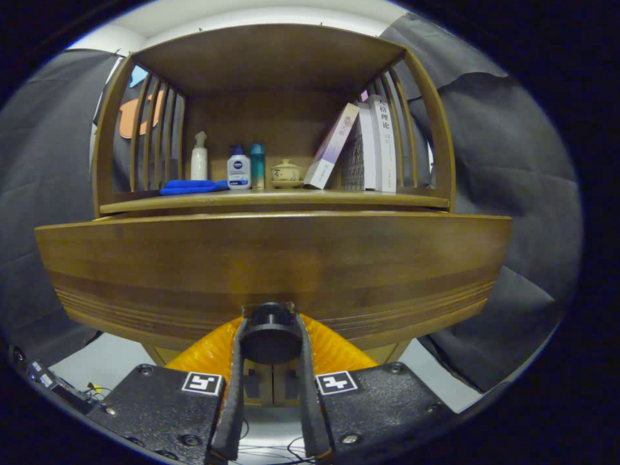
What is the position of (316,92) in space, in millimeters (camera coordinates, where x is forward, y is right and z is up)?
(499, 45, 488)

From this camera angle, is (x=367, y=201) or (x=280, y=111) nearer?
(x=367, y=201)

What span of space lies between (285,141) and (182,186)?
0.310 meters

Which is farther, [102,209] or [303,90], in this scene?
[303,90]

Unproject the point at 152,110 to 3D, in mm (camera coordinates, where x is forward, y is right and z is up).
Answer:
(278, -322, 316)

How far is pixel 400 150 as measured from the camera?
38.6 cm

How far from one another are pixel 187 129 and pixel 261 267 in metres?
0.593

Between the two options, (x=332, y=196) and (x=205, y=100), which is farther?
(x=205, y=100)

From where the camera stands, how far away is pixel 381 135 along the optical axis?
388 millimetres

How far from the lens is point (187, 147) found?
1.584ft

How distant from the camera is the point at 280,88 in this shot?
476mm

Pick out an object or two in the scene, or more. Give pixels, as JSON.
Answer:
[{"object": "wooden drawer", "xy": [268, 272]}]

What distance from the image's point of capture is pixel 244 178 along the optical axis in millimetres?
505

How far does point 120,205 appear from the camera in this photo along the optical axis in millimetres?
200

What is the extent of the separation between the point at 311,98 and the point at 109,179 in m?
0.573

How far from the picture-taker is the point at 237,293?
13.4 centimetres

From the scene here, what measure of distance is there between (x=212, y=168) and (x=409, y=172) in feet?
1.642

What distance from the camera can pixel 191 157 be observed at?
1.620 feet
